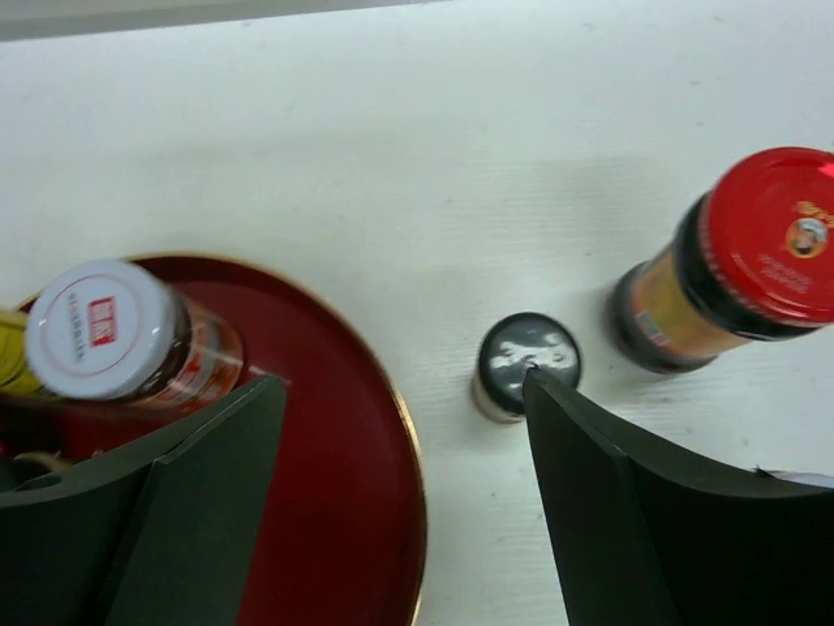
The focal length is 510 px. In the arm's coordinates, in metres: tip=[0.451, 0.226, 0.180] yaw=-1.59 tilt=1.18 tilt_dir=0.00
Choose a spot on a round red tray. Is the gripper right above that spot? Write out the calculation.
Round red tray: pixel (340, 548)
Spot straight below the gripper: (432, 432)
Error right in the image ≈ -0.052 m
Error up in the image ≈ -0.062 m
Image right, in the arm's axes = (cos(yaw), sin(yaw)) = (cos(-1.59), sin(-1.59)) = (-0.019, -1.000)
Image up, in the arm's axes = (-sin(yaw), cos(yaw)) = (1.000, -0.019)
Move = error right · image right + error up · image up = -0.052 · (-0.019, -1.000) + (-0.062) · (1.000, -0.019) = (-0.061, 0.053) m
Goal = tip + move = (0.451, 0.226) + (-0.061, 0.053) = (0.390, 0.279) m
Distance to move = √((-0.061)² + 0.053²) = 0.081 m
Lined up (within 0.02 m)? 0.081 ≥ 0.02, so no
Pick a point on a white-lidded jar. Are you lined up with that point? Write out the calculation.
White-lidded jar: pixel (111, 333)
Spot straight below the gripper: (432, 432)
Error right in the image ≈ -0.131 m
Error up in the image ≈ 0.034 m
Image right, in the arm's axes = (cos(yaw), sin(yaw)) = (cos(-1.59), sin(-1.59)) = (-0.019, -1.000)
Image up, in the arm's axes = (-sin(yaw), cos(yaw)) = (1.000, -0.019)
Move = error right · image right + error up · image up = -0.131 · (-0.019, -1.000) + 0.034 · (1.000, -0.019) = (0.036, 0.130) m
Goal = tip + move = (0.451, 0.226) + (0.036, 0.130) = (0.487, 0.356) m
Distance to move = √(0.036² + 0.130²) = 0.135 m
Lined up (within 0.02 m)? 0.135 ≥ 0.02, so no
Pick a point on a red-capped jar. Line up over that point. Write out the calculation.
Red-capped jar: pixel (743, 274)
Spot straight below the gripper: (432, 432)
Error right in the image ≈ 0.116 m
Error up in the image ≈ 0.038 m
Image right, in the arm's axes = (cos(yaw), sin(yaw)) = (cos(-1.59), sin(-1.59)) = (-0.019, -1.000)
Image up, in the arm's axes = (-sin(yaw), cos(yaw)) = (1.000, -0.019)
Move = error right · image right + error up · image up = 0.116 · (-0.019, -1.000) + 0.038 · (1.000, -0.019) = (0.036, -0.117) m
Goal = tip + move = (0.451, 0.226) + (0.036, -0.117) = (0.487, 0.109) m
Distance to move = √(0.036² + (-0.117)²) = 0.122 m
Lined up to begin with (within 0.02 m)? 0.122 ≥ 0.02, so no
